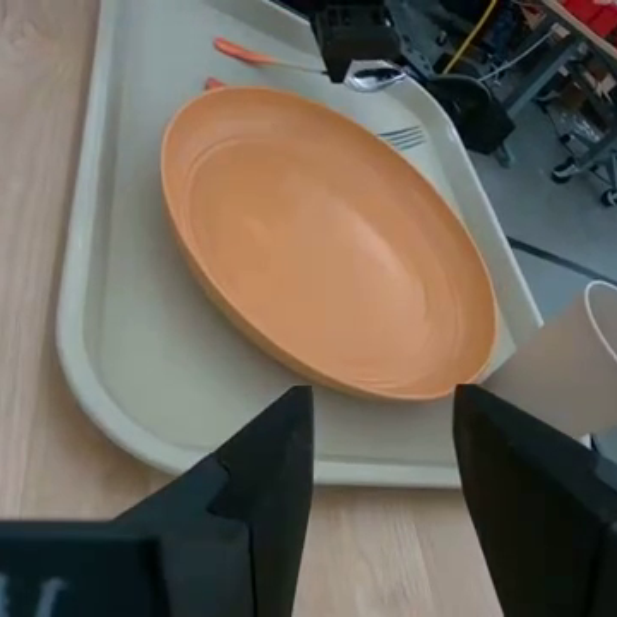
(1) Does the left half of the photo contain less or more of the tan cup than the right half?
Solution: less
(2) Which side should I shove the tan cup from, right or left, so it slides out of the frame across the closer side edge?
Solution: left
